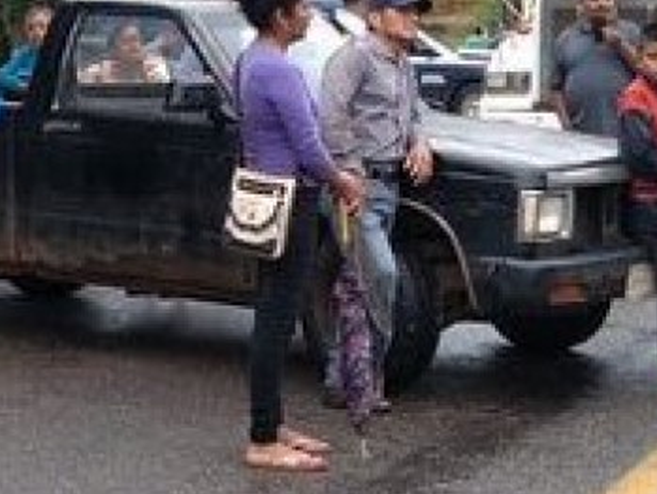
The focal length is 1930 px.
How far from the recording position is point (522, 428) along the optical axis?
721cm

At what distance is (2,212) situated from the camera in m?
8.76

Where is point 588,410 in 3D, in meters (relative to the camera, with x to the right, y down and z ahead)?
(1.00, 0.63, 7.51)

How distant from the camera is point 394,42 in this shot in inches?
285

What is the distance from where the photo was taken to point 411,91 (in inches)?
292

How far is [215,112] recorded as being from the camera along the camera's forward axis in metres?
8.03

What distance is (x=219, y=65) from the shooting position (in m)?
8.11

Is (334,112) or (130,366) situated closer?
(334,112)

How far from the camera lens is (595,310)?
8352 millimetres

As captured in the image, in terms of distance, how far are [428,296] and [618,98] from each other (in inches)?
59.7

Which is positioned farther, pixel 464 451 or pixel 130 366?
pixel 130 366

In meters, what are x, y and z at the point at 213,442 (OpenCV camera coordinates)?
(-0.42, 0.71, 7.03)

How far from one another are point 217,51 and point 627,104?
5.74 feet

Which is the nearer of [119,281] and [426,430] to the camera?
[426,430]

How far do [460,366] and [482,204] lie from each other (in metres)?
1.08

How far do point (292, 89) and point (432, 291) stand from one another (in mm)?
1514

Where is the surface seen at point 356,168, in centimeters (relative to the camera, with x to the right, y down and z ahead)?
(10, -29, 715)

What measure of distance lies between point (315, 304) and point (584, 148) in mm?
1322

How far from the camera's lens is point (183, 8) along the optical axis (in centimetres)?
832

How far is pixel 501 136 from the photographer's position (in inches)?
322

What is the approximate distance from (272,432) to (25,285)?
3888 mm
